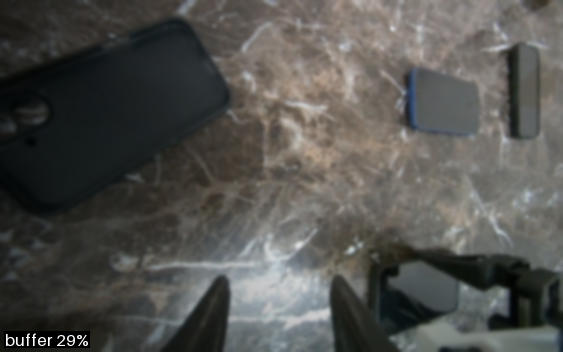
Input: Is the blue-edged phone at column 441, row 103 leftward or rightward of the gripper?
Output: right
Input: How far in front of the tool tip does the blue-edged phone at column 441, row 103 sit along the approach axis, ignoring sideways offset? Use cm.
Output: 20.7
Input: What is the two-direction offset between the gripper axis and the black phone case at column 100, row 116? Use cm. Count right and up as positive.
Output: [-12.1, 6.1]
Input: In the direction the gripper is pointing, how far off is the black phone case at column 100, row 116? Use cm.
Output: 7.9
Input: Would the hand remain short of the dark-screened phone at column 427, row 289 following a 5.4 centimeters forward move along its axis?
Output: Yes.
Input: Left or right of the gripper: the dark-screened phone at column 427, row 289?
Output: right
